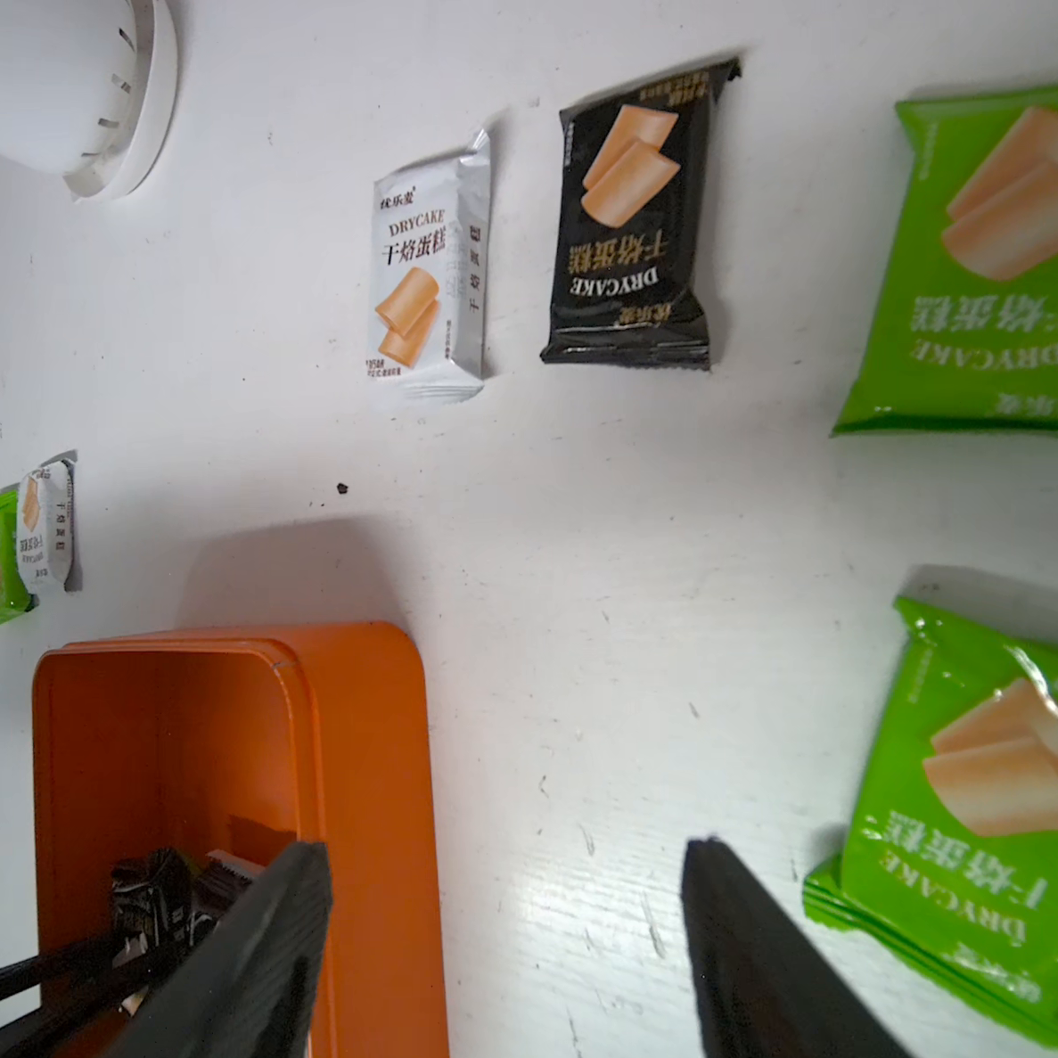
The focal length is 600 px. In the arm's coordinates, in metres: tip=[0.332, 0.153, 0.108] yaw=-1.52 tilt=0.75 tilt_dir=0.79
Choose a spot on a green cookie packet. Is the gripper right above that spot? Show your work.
Green cookie packet: pixel (7, 599)
Going straight down, the gripper lands at: (676, 733)
Error right in the picture ≈ -0.436 m
Error up in the picture ≈ 0.024 m
Picture right, in the arm's axes = (cos(yaw), sin(yaw)) = (cos(-1.52), sin(-1.52)) = (0.051, -0.999)
Picture up, in the arm's axes = (-sin(yaw), cos(yaw)) = (0.999, 0.051)
Move = error right × picture right + error up × picture up = -0.436 × (0.051, -0.999) + 0.024 × (0.999, 0.051) = (0.002, 0.437) m
New position = tip + move = (0.332, 0.153) + (0.002, 0.437) = (0.334, 0.590) m
Distance to move = √(0.002² + 0.437²) = 0.437 m
Lined up (within 0.02 m)? 0.437 ≥ 0.02, so no
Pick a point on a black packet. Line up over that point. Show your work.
Black packet: pixel (625, 306)
Going straight down, the gripper lands at: (676, 733)
Error right in the picture ≈ -0.008 m
Error up in the picture ≈ 0.116 m
Picture right, in the arm's axes = (cos(yaw), sin(yaw)) = (cos(-1.52), sin(-1.52)) = (0.051, -0.999)
Picture up, in the arm's axes = (-sin(yaw), cos(yaw)) = (0.999, 0.051)
Move = error right × picture right + error up × picture up = -0.008 × (0.051, -0.999) + 0.116 × (0.999, 0.051) = (0.115, 0.014) m
New position = tip + move = (0.332, 0.153) + (0.115, 0.014) = (0.447, 0.167) m
Distance to move = √(0.115² + 0.014²) = 0.116 m
Already lined up (within 0.02 m)? 0.116 ≥ 0.02, so no
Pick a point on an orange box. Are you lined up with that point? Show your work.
Orange box: pixel (244, 741)
Going straight down, the gripper lands at: (676, 733)
Error right in the picture ≈ -0.203 m
Error up in the picture ≈ -0.031 m
Picture right, in the arm's axes = (cos(yaw), sin(yaw)) = (cos(-1.52), sin(-1.52)) = (0.051, -0.999)
Picture up, in the arm's axes = (-sin(yaw), cos(yaw)) = (0.999, 0.051)
Move = error right × picture right + error up × picture up = -0.203 × (0.051, -0.999) + (-0.031) × (0.999, 0.051) = (-0.041, 0.201) m
New position = tip + move = (0.332, 0.153) + (-0.041, 0.201) = (0.291, 0.354) m
Distance to move = √((-0.041)² + 0.201²) = 0.205 m
Lined up (within 0.02 m)? 0.205 ≥ 0.02, so no
